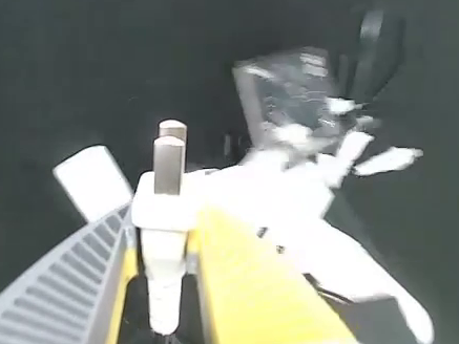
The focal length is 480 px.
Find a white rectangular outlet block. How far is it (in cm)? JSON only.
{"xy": [91, 179], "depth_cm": 32.0}
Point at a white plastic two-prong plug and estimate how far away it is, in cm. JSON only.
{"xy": [164, 192], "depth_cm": 11.5}
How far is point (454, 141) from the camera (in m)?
0.48
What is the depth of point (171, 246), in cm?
11.7
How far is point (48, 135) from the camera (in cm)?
31.4
